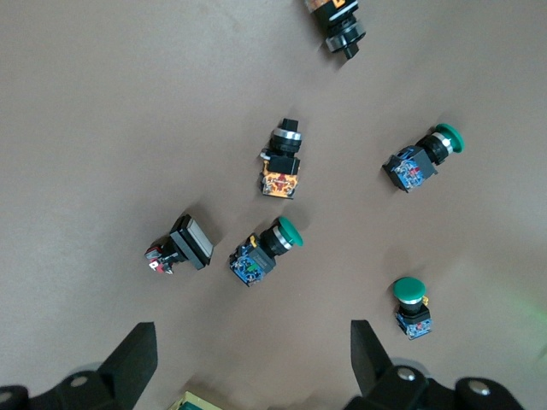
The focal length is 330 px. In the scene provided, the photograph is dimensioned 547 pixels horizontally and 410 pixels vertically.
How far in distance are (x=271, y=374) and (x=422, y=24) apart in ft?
1.48

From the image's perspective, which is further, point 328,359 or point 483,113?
point 328,359

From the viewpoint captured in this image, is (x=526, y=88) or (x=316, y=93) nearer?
(x=316, y=93)

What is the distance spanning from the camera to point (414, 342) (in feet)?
1.55

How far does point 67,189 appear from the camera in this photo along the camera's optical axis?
319 mm

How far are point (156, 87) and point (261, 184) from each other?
13.5 centimetres

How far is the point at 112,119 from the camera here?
30.6cm

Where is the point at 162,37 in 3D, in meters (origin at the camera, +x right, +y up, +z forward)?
(-0.100, 0.151, 0.293)

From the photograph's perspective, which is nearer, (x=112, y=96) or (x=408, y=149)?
(x=112, y=96)

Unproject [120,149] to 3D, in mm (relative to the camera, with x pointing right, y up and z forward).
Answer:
(-149, 54, 316)

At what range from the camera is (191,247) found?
329 mm

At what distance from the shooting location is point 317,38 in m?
0.32

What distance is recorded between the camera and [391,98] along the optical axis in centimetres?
35.0

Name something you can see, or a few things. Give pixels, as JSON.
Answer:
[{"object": "switch", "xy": [193, 401]}]

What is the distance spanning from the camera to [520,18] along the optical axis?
34.8 cm

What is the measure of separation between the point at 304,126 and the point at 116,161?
0.622ft

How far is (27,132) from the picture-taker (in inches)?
11.71

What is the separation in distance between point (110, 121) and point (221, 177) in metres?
0.12
